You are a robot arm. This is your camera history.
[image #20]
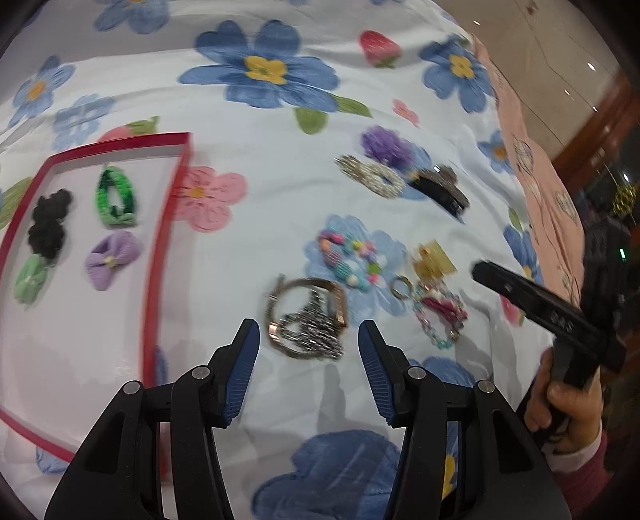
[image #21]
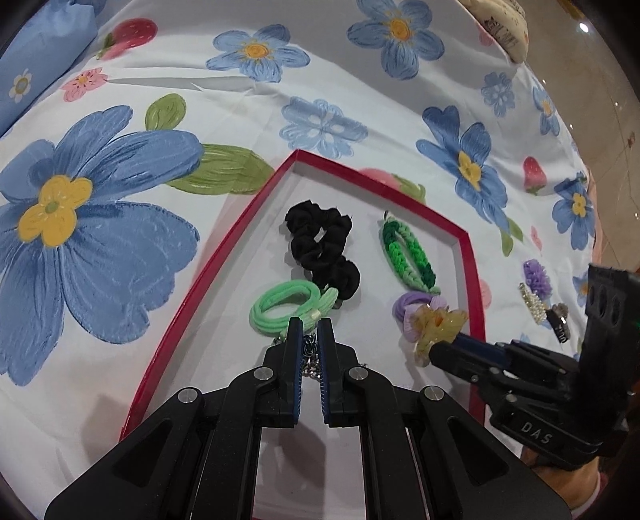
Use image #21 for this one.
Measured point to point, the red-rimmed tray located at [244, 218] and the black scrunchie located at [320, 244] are 5.8 cm apart.
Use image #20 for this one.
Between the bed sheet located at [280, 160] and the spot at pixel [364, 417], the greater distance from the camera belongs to the bed sheet located at [280, 160].
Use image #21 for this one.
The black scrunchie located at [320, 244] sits 18.0 cm from the camera.
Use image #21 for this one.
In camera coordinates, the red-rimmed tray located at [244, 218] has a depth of 16.6 cm.
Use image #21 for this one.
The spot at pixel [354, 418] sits 6.7 cm from the camera.
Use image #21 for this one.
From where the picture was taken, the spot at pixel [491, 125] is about 36.1 cm away.
